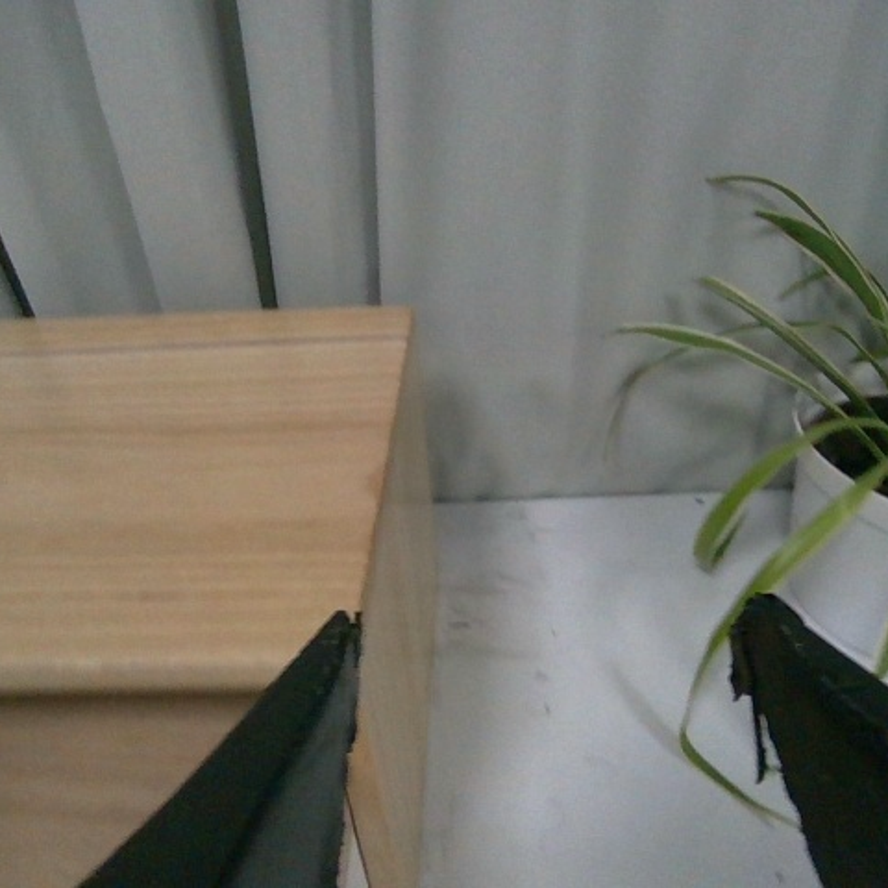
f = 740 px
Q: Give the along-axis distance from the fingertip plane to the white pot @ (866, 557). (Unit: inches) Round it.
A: Approximately 11 in.
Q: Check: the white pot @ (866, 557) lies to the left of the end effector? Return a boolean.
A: false
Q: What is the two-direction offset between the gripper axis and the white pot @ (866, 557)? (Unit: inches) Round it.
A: Right: 9 in, down: 8 in.
